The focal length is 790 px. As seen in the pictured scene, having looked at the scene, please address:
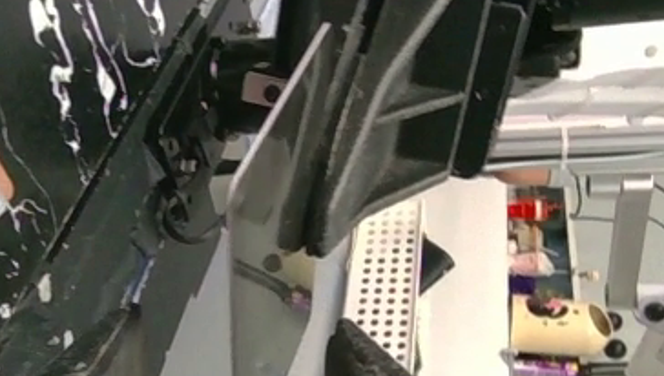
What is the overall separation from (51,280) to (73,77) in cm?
9.5

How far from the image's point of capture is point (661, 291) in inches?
38.16

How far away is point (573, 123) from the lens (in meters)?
0.837

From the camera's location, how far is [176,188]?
45.4 cm

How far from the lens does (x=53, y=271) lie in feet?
1.103

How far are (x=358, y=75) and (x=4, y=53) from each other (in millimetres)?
186

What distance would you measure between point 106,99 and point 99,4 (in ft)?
0.153

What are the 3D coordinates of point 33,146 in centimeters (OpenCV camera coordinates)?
(-12.6, -1.8, 32.3)

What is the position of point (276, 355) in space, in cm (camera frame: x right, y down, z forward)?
(-1.3, 3.7, 17.4)

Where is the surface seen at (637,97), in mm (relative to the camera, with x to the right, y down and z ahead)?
(170, -50, 470)

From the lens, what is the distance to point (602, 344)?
3047 millimetres

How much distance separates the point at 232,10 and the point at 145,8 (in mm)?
128

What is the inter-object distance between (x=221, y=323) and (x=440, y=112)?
1.144ft

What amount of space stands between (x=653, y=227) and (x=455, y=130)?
0.829 metres

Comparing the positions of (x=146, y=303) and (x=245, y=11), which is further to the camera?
(x=245, y=11)

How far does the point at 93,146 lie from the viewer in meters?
0.373

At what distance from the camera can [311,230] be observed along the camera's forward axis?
168 mm

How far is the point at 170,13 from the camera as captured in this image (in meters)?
0.472

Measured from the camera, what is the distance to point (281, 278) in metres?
0.168
